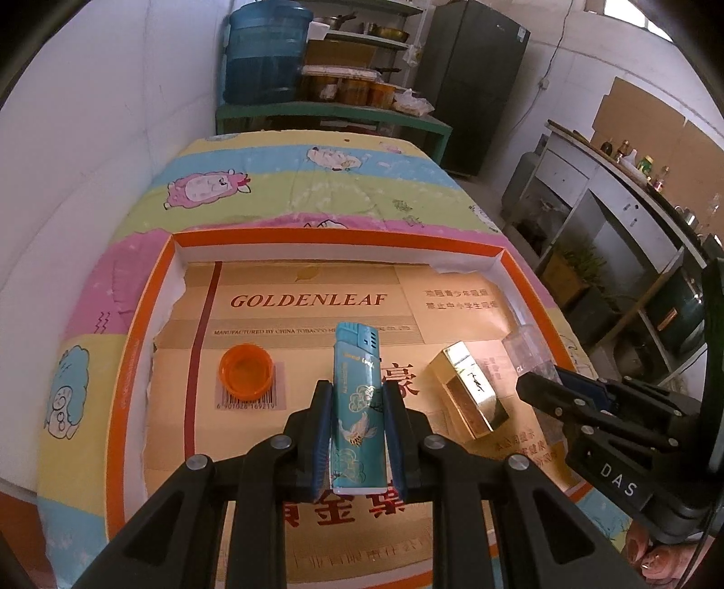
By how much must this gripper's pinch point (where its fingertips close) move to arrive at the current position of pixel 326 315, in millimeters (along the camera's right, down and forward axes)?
(-21, -35, 60)

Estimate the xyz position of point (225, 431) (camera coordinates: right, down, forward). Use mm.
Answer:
(-71, 62, 127)

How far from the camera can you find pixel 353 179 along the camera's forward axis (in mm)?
348

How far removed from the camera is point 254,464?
6.3cm

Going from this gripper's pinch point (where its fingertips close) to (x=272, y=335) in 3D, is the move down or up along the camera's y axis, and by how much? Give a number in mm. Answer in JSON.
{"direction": "up", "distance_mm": 22}

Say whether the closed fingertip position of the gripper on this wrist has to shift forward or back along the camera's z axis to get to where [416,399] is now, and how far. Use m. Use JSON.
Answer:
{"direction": "forward", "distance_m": 0.031}

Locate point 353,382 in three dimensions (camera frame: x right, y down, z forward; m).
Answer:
(-0.002, 0.030, 0.122)

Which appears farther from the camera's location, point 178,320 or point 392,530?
point 178,320

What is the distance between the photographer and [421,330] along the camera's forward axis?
19.7 centimetres

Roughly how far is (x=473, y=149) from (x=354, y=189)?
202.7 cm

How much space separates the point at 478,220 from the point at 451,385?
10.88 inches

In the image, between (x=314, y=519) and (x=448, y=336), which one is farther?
(x=448, y=336)

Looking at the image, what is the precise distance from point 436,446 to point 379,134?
1.644 meters

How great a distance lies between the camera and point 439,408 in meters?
0.161

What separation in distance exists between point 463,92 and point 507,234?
1084mm

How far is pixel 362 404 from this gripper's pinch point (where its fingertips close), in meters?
0.015

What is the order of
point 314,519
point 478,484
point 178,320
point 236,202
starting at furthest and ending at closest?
1. point 236,202
2. point 178,320
3. point 314,519
4. point 478,484

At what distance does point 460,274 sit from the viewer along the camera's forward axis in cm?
25.0

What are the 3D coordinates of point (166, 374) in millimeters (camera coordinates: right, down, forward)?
(-115, 35, 135)

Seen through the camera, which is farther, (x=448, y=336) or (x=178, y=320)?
(x=448, y=336)

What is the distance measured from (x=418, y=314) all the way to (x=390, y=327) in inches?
1.12

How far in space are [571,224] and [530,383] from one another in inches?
50.20

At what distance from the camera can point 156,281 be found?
0.497 ft

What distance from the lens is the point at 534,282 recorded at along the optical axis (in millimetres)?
282

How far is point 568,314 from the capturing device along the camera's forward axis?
103.3 centimetres

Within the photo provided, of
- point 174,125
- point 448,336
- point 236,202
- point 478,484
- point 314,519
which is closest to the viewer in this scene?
point 478,484

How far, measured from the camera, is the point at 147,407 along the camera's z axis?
120 millimetres
